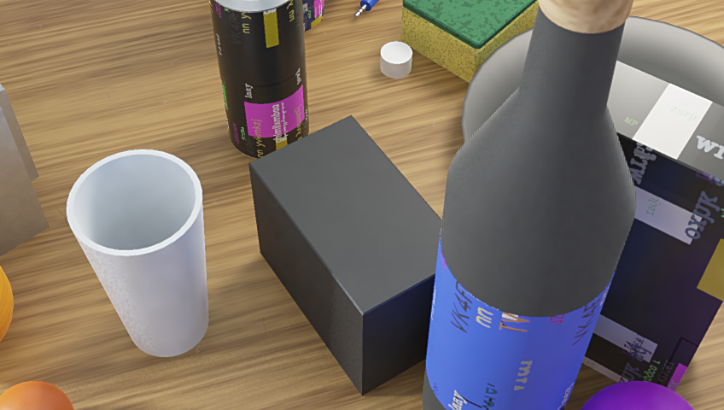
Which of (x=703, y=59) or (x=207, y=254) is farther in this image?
(x=703, y=59)

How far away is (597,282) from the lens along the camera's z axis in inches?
15.91

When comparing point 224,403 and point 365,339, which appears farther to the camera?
point 224,403

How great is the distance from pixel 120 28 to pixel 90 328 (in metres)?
0.251

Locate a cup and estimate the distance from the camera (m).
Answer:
(139, 219), 0.544 m

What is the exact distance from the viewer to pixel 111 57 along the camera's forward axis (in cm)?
71.4

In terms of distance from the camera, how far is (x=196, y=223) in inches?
19.30

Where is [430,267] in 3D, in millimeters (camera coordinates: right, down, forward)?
(34, 31, 504)

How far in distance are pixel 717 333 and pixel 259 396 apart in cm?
26.3

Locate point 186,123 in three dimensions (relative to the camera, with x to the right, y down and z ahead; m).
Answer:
(-0.117, -0.054, 0.677)

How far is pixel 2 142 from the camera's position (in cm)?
55.4

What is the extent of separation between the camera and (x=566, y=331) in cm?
42.6

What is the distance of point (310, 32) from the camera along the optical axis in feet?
2.397

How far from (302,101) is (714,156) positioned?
282mm

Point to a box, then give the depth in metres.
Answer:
[350, 248], 0.511 metres

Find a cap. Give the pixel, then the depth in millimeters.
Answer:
[396,60], 693 millimeters

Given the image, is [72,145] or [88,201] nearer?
[88,201]

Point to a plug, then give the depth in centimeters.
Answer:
[365, 7], 73.9 centimeters

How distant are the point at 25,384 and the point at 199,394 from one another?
0.092m

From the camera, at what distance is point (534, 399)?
47.2 centimetres

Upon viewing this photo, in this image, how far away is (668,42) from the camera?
2.296 feet
